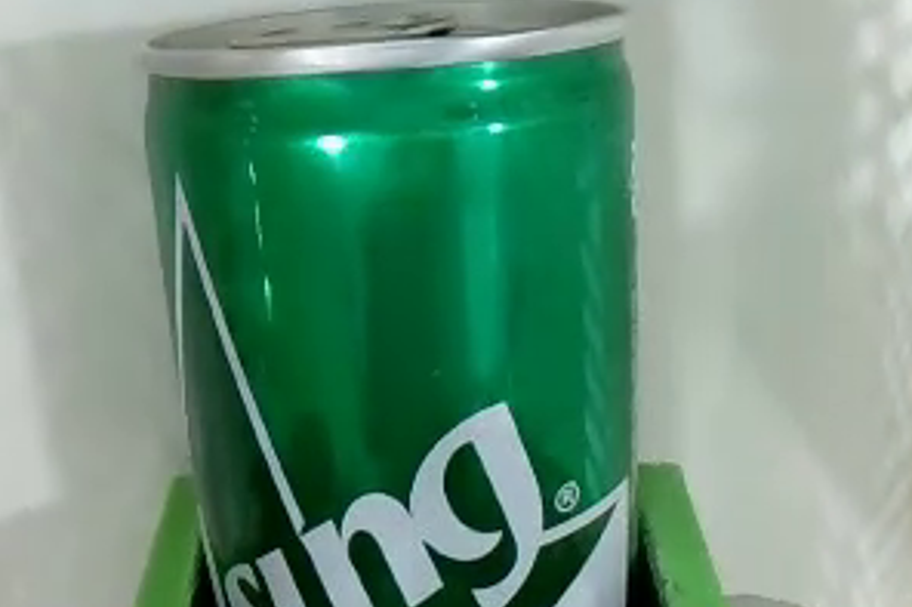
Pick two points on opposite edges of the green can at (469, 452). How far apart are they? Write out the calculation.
Actual size ≈ 4.6 cm
Endpoints: (194, 457), (634, 450)
Size in the image = √((634 − 194)² + (457 − 450)²) = 440 px
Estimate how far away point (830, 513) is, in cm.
18.6
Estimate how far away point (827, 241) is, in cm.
17.2
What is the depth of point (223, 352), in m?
0.102
